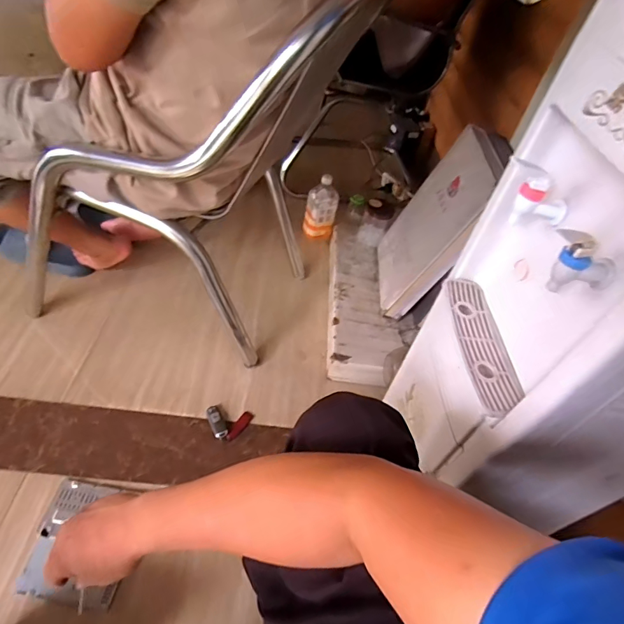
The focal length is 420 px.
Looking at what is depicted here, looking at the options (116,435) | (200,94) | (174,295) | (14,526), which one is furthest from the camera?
(174,295)

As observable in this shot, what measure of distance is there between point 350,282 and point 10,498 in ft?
2.934

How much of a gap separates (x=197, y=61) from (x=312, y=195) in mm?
824

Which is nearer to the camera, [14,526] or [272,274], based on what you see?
[14,526]

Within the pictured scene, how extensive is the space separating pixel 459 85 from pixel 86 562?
1.959 meters

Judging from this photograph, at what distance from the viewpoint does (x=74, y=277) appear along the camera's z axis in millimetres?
1165

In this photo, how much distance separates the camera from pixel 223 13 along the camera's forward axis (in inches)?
20.49

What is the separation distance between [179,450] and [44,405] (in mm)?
315

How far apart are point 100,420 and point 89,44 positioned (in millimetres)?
694

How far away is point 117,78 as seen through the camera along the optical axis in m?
0.648

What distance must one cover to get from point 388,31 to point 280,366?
1.082 m

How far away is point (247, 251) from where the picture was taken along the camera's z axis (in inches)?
54.97

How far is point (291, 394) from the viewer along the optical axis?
101.8cm

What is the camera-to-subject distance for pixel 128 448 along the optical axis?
0.864 metres

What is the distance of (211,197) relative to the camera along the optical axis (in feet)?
2.420

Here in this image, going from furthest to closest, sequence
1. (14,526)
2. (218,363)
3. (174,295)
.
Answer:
(174,295) > (218,363) > (14,526)

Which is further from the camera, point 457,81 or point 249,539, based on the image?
point 457,81

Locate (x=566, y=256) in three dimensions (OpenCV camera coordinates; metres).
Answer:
(0.230, -0.050, 0.379)

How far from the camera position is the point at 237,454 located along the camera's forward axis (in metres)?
0.883

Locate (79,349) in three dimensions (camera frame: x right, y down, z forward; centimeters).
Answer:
(-59.1, 9.5, 106.5)

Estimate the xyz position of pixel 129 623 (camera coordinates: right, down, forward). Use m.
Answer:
(-0.293, 0.500, 0.673)

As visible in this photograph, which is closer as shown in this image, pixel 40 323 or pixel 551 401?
pixel 551 401

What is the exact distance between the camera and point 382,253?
49.64 inches
